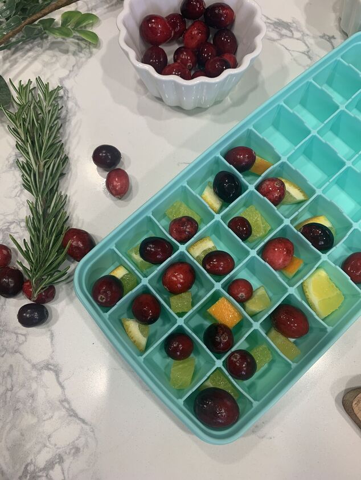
the orange segment @ [225, 312] width estimate: 1 cm
width across the red cranberry @ [216, 408]: 2 cm
viewer distance to the orange segment @ [225, 312]: 28 cm
the red cranberry @ [216, 408] depth estimate: 26 cm
